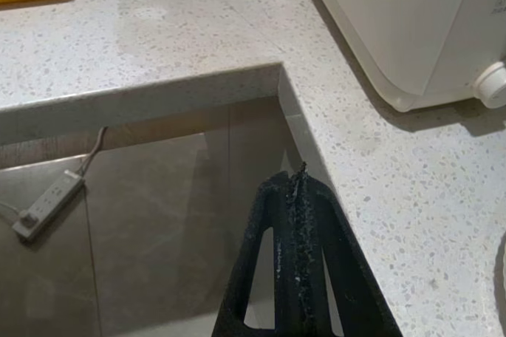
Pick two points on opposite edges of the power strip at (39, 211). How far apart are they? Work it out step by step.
Actual size: about 21.9 cm
Opposite edges: (18, 235), (75, 173)
Size in the image = sqrt((75 - 18)^2 + (235 - 173)^2) = 84 px
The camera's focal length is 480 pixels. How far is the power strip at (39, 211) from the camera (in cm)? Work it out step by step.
Depth = focal length * actual size / size in the image = 480 * 21.9 / 84 = 125.1 cm
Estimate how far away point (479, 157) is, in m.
0.33
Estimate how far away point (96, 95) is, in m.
0.35
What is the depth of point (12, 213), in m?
1.26
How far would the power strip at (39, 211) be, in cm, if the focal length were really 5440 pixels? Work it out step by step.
Depth = focal length * actual size / size in the image = 5440 * 21.9 / 84 = 1418.3 cm
